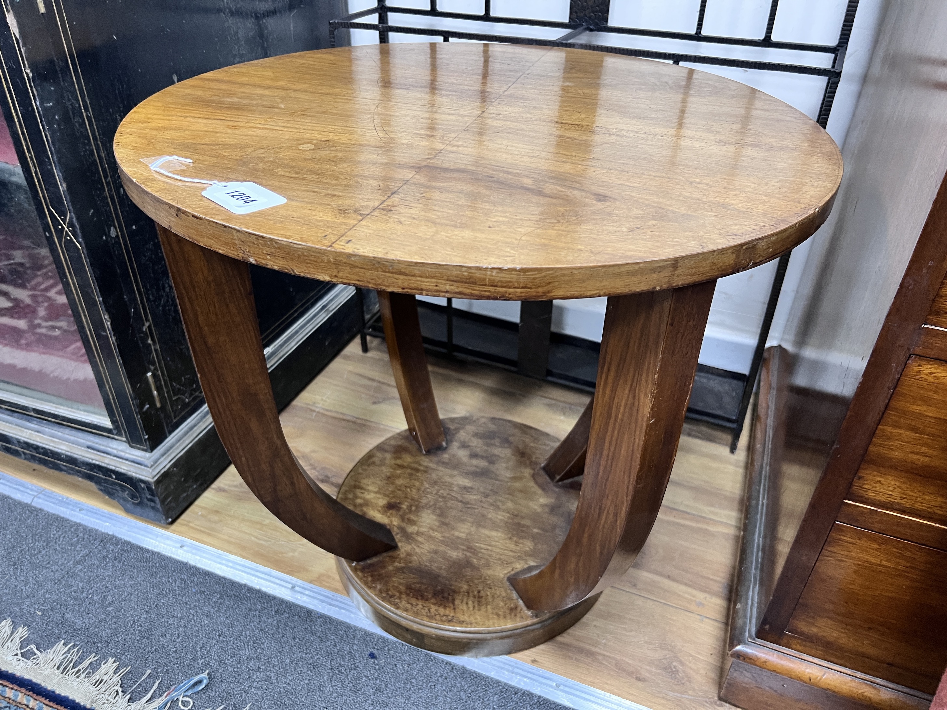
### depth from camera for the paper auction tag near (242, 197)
66.1 centimetres

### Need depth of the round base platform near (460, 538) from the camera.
110.4 centimetres

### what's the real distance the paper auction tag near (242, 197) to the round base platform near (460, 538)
58.6 centimetres

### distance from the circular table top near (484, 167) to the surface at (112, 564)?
76.0 centimetres

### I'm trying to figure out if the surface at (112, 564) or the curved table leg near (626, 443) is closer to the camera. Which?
the curved table leg near (626, 443)

